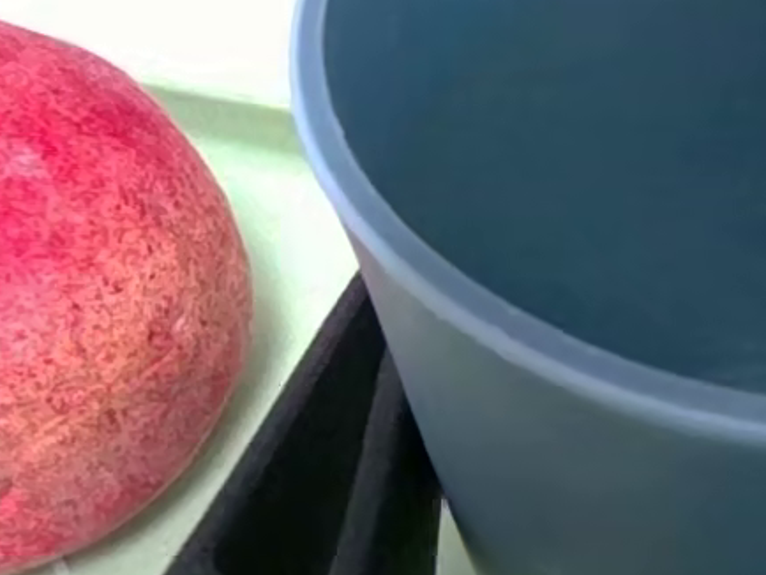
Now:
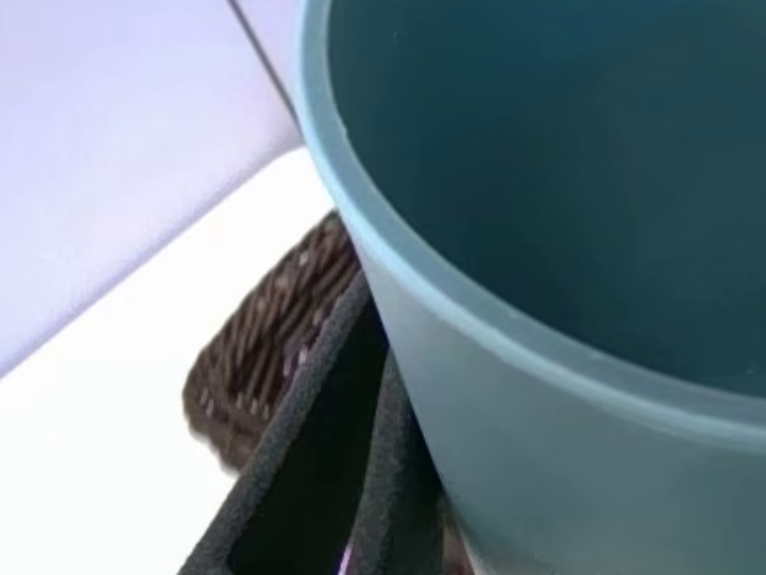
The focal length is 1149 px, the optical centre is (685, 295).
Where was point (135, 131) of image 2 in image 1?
out of view
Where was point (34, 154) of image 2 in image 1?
out of view
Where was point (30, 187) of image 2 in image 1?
out of view
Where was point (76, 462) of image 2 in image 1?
out of view
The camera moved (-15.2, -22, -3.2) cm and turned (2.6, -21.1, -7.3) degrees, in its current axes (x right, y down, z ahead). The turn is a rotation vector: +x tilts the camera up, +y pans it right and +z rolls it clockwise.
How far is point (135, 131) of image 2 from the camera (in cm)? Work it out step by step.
Match in image 1: out of view, so can't triangulate
Depth ≈ 59.6 cm
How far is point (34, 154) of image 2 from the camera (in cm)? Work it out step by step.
Match in image 1: out of view, so can't triangulate
Depth ≈ 55.7 cm
